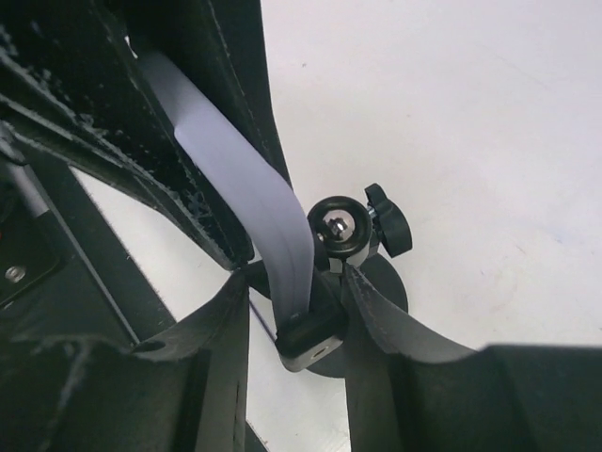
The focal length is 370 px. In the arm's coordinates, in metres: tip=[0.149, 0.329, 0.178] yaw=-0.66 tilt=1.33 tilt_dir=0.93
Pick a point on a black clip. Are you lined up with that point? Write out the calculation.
Black clip: pixel (310, 344)
Going straight down, the gripper lands at: (298, 274)
Gap right in the image: about 0.006 m
Gap up in the image: about -0.029 m
Image right, in the arm's axes = (cos(yaw), sin(yaw)) = (cos(-0.66), sin(-0.66)) = (0.790, -0.613)
Image up, in the arm's axes = (-sin(yaw), cos(yaw)) = (0.613, 0.790)
Move = gap right * image right + gap up * image up = 0.006 * (0.790, -0.613) + (-0.029) * (0.613, 0.790) = (-0.013, -0.027) m
New position = tip + move = (0.149, 0.329) + (-0.013, -0.027) = (0.136, 0.302) m
Length of the move = sqrt((-0.013)^2 + (-0.027)^2) = 0.030 m
Lined up (within 0.02 m)? 0.030 >= 0.02, so no
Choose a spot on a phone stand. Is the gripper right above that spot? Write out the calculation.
Phone stand: pixel (340, 229)
Going straight down, the gripper lands at: (298, 274)
Gap right in the image: about 0.019 m
Gap up in the image: about 0.025 m
Image right, in the arm's axes = (cos(yaw), sin(yaw)) = (cos(-0.66), sin(-0.66)) = (0.790, -0.613)
Image up, in the arm's axes = (-sin(yaw), cos(yaw)) = (0.613, 0.790)
Move = gap right * image right + gap up * image up = 0.019 * (0.790, -0.613) + 0.025 * (0.613, 0.790) = (0.030, 0.008) m
New position = tip + move = (0.149, 0.329) + (0.030, 0.008) = (0.179, 0.337) m
Length of the move = sqrt(0.030^2 + 0.008^2) = 0.031 m
Lined up (within 0.02 m)? 0.031 >= 0.02, so no
